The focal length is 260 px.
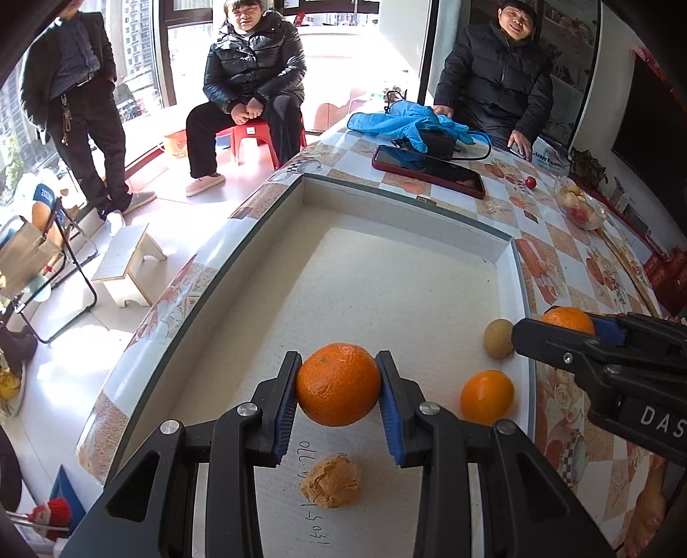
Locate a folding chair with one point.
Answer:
[43, 258]

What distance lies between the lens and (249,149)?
56.11 inches

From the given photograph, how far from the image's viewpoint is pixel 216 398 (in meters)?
0.137

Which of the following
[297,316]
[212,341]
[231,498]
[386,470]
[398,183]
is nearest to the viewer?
[231,498]

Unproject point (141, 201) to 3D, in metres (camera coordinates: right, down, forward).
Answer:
(-1.142, -0.532, 1.158)

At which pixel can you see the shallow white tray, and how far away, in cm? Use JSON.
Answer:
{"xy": [408, 279], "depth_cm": 20.3}

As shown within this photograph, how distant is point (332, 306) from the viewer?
0.183 metres

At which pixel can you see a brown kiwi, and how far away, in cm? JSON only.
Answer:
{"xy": [498, 338], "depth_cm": 15.5}

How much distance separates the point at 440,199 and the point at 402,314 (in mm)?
180

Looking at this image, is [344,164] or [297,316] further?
[344,164]

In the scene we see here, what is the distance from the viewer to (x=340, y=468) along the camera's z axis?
10.5 cm

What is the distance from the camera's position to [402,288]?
19.7cm

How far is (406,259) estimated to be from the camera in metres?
0.216

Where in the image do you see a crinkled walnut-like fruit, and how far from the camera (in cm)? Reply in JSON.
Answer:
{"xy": [331, 481], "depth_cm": 9.8}

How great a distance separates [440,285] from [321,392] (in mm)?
149

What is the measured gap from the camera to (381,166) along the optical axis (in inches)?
12.35

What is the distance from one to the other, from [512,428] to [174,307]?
0.211 metres

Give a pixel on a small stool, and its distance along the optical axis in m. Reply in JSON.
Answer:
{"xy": [129, 262], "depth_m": 0.670}

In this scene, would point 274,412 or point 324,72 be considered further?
point 324,72

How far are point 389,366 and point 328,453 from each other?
0.219 feet

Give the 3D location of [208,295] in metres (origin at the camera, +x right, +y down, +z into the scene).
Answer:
(-0.075, 0.002, 0.142)

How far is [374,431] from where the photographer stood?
13.4cm
